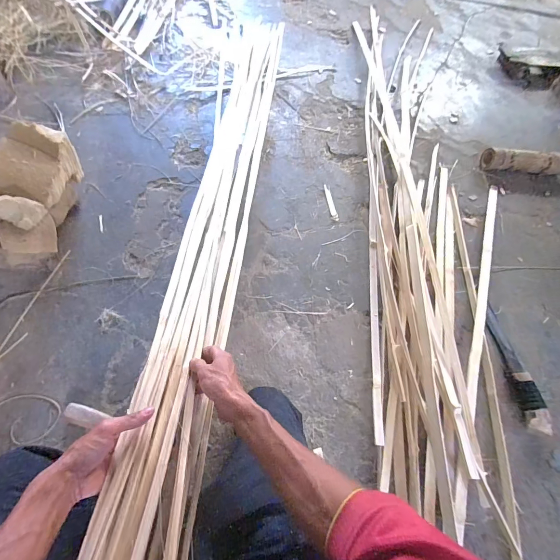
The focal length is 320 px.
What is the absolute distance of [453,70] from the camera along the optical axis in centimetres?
143.6

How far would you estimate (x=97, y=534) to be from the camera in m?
0.33

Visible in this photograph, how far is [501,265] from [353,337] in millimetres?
540

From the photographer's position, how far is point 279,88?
4.002ft

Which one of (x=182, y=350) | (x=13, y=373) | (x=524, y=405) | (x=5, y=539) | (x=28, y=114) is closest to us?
(x=5, y=539)

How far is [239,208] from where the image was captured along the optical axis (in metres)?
0.82

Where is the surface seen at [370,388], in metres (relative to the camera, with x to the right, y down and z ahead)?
(0.219, 0.265, 0.784)

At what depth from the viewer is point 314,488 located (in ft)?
1.09

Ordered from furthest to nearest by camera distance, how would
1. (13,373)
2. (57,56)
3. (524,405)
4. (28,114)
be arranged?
(57,56) > (28,114) > (524,405) > (13,373)

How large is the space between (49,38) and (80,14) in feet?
0.47

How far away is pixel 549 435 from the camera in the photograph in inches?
30.48

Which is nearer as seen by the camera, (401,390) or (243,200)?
(401,390)

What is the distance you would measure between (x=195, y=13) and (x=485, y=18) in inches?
57.40

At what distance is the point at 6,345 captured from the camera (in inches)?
27.87

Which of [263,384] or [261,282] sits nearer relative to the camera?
[263,384]

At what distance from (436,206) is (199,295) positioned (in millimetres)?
859

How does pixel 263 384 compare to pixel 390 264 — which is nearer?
pixel 263 384

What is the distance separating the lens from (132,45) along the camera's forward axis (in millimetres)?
1172

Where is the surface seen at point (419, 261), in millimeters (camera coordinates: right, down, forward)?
(392, -54, 902)

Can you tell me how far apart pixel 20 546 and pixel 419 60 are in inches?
73.96

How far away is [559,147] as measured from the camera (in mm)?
1336

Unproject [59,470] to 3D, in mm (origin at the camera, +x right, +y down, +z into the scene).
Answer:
(-230, 198, 330)

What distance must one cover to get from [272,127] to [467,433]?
1070 mm
